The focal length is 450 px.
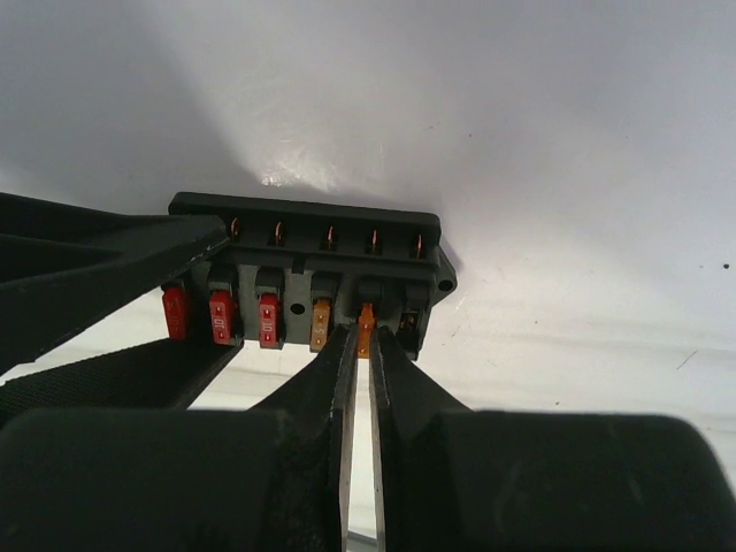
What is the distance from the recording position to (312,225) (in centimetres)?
15.1

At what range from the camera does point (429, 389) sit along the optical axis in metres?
0.09

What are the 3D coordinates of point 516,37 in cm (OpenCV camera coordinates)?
(4.0, -6.6, 12.2)

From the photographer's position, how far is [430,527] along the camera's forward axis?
0.03m

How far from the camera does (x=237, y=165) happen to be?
14.9 cm

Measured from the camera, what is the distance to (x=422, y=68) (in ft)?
0.42

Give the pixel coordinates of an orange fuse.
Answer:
(366,313)

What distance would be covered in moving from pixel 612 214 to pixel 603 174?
17 millimetres

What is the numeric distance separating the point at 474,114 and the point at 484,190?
0.086 feet

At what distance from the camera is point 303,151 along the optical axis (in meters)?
0.14

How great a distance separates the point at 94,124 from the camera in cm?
14.2

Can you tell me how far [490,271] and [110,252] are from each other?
126mm

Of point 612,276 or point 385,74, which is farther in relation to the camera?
point 612,276

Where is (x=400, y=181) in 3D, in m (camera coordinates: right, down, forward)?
(0.010, -0.033, 0.150)

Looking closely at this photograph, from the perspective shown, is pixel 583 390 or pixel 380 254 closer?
pixel 380 254

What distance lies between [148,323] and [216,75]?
0.382ft

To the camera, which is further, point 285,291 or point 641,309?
point 641,309

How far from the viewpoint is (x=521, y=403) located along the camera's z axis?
223 mm
